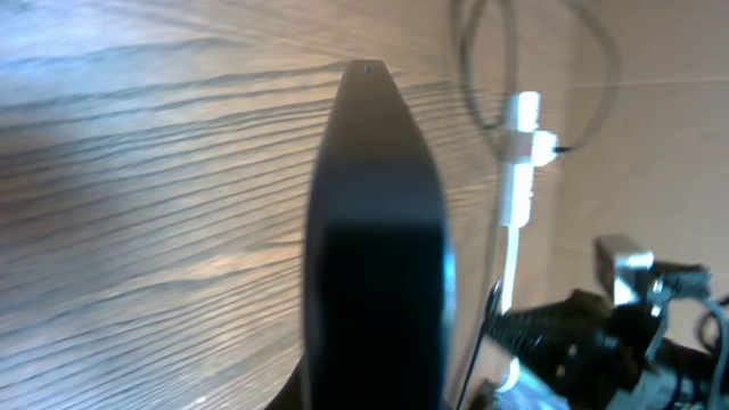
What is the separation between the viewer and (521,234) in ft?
2.250

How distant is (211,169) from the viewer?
0.660 feet

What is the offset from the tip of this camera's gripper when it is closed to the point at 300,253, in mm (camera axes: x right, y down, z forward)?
(-45, 0, 166)

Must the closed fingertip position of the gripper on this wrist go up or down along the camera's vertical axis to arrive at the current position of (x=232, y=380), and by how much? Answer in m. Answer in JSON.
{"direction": "down", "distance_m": 0.077}

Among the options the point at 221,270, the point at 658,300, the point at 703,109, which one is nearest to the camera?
the point at 221,270

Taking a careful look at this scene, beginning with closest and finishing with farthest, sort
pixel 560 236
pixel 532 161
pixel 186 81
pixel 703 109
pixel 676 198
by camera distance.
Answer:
pixel 186 81, pixel 532 161, pixel 703 109, pixel 676 198, pixel 560 236

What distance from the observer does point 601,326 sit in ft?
0.916

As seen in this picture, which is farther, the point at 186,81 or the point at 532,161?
the point at 532,161

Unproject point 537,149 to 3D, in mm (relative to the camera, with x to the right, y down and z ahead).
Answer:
(245, -80, 527)

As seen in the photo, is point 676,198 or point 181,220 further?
point 676,198

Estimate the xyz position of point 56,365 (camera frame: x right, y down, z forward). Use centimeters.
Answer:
(-13.3, 6.9, 15.8)

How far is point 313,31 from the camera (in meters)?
0.242

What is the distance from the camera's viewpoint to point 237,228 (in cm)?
21.9

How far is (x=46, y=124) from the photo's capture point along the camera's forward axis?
145mm

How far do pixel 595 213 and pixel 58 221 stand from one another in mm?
970

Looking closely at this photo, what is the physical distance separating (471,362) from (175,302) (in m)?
0.496

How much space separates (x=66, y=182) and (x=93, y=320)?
64mm

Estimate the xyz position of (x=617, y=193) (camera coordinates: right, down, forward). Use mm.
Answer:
(568, -29, 826)

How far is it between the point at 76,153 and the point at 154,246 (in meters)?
0.054

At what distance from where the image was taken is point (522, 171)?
553 mm

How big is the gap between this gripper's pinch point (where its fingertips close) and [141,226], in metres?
0.137

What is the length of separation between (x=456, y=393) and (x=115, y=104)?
550mm

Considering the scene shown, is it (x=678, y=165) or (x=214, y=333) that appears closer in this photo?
(x=214, y=333)

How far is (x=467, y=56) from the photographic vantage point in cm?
41.9

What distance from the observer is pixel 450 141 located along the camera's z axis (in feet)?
1.365

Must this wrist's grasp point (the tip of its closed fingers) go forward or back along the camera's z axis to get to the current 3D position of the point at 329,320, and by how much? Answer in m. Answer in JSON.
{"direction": "back", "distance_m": 0.052}

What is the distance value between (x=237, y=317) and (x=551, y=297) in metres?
0.935
